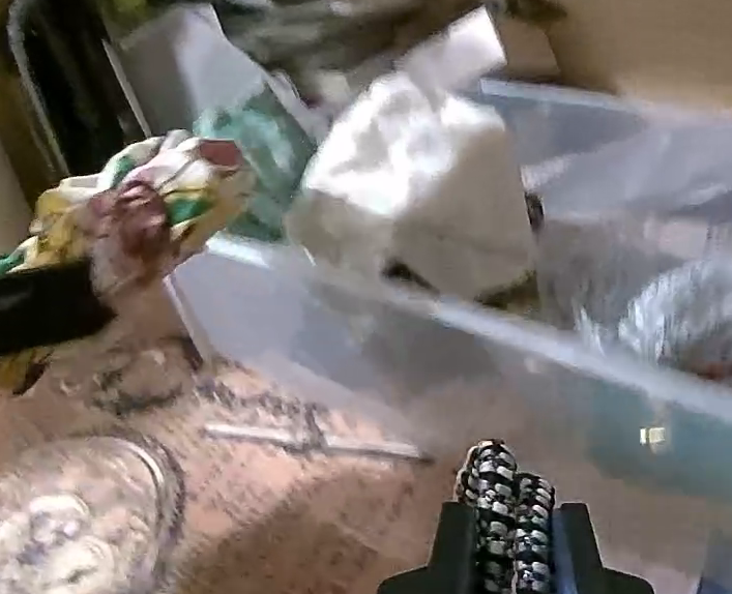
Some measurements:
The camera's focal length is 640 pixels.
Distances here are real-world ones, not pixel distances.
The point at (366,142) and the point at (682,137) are fifteen centimetres apart.
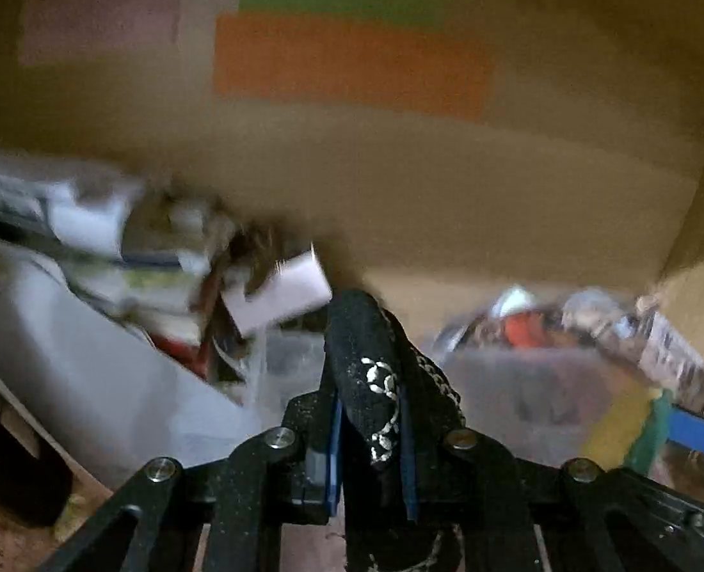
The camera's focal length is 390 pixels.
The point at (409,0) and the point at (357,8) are four centimetres apart.
